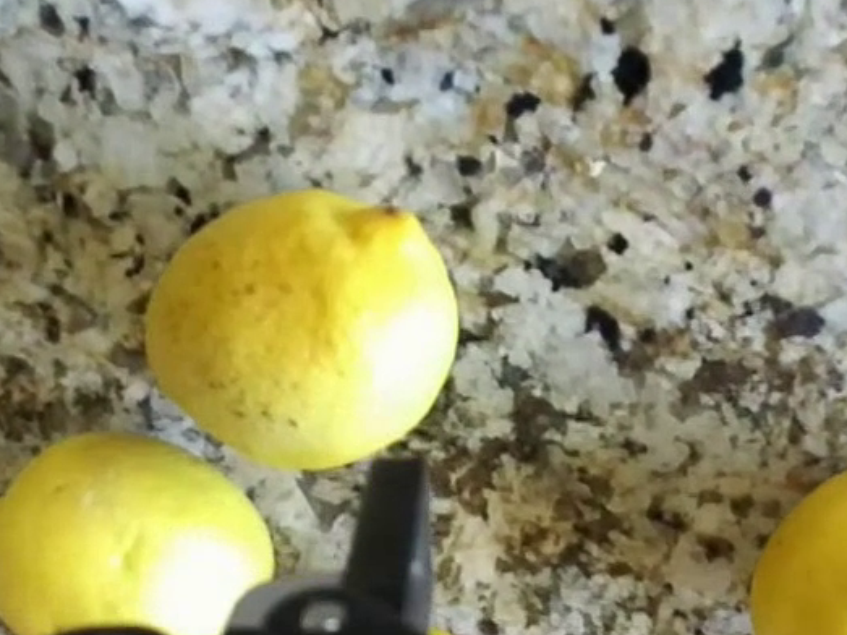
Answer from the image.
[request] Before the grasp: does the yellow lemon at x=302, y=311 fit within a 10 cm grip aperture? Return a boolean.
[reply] true
